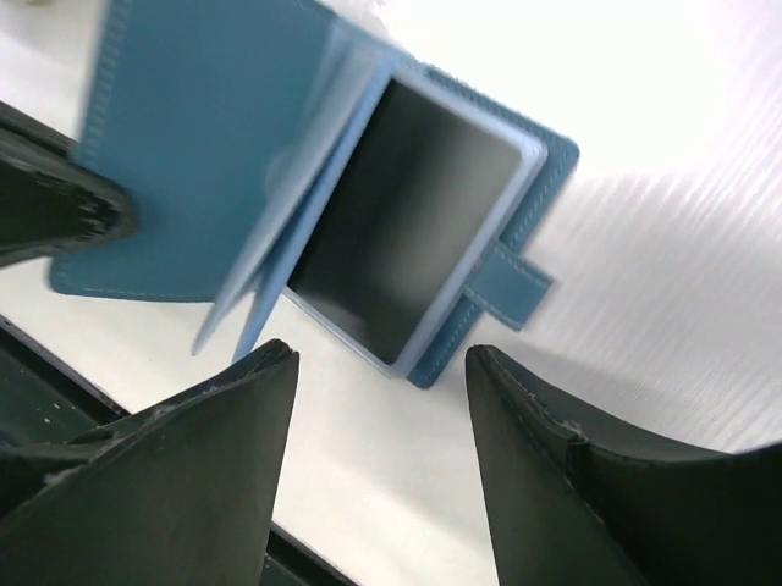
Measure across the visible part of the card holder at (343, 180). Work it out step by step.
True size ≈ 13.5 cm
Opposite edges: (82, 140), (529, 234)
Size in the image = √((529 − 82)² + (234 − 140)²) = 457 px
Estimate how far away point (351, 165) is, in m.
0.171
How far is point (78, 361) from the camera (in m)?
0.257
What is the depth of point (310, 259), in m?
0.186
